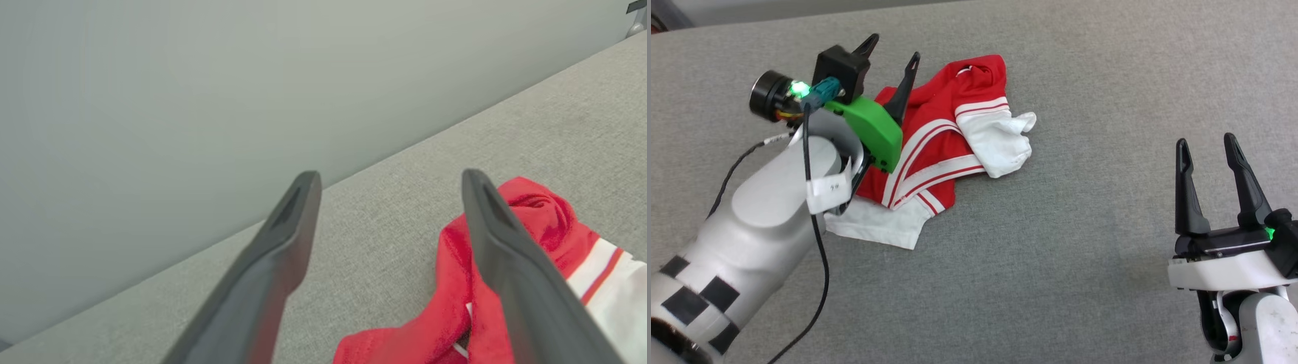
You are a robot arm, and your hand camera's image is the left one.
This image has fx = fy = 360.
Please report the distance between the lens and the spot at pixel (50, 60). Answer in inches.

Depth: 13.5 inches.

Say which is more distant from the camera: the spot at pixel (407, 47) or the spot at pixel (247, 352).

That would be the spot at pixel (407, 47).

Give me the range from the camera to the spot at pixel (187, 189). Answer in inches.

Around 18.7 inches.

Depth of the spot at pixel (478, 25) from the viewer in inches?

Approximately 18.1 inches.

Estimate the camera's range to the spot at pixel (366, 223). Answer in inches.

Around 10.8 inches.

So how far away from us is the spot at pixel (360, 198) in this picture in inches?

Close to 11.8 inches.

